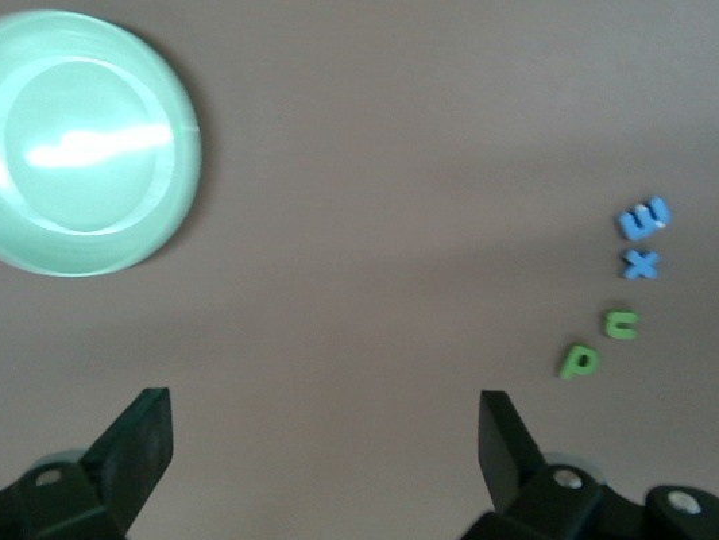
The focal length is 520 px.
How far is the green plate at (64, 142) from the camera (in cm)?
39.2
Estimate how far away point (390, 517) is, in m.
0.471
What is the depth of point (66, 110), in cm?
41.0
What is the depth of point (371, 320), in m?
0.443
